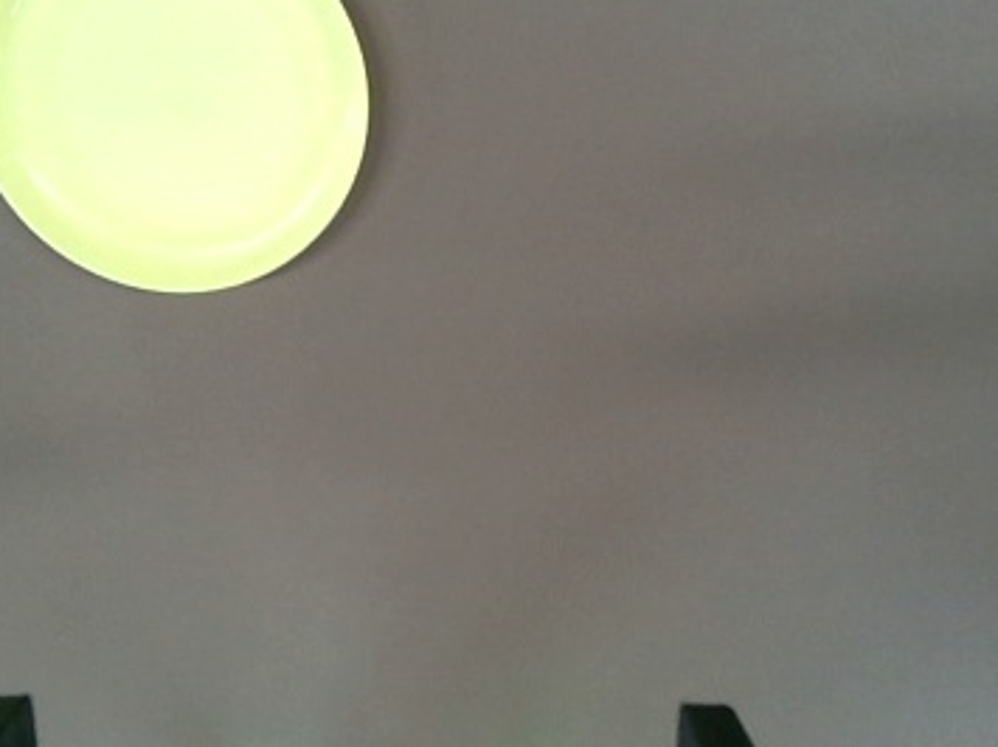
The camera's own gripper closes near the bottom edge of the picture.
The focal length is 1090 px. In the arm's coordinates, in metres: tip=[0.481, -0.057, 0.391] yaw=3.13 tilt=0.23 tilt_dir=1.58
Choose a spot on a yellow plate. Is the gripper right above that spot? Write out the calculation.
Yellow plate: at (167, 91)
Going straight down, the gripper lands at: (403, 185)
Error right in the image ≈ -0.110 m
Error up in the image ≈ 0.048 m
Image right, in the arm's axes = (cos(yaw), sin(yaw)) = (cos(3.13), sin(3.13)) = (-1.000, 0.012)
Image up, in the arm's axes = (-sin(yaw), cos(yaw)) = (-0.012, -1.000)
Move = error right × image right + error up × image up = -0.110 × (-1.000, 0.012) + 0.048 × (-0.012, -1.000) = (0.109, -0.049) m
Goal = tip + move = (0.481, -0.057) + (0.109, -0.049) = (0.590, -0.106) m
Length of the move = √(0.109² + (-0.049)²) = 0.120 m
Lined up (within 0.02 m)? 0.120 ≥ 0.02, so no
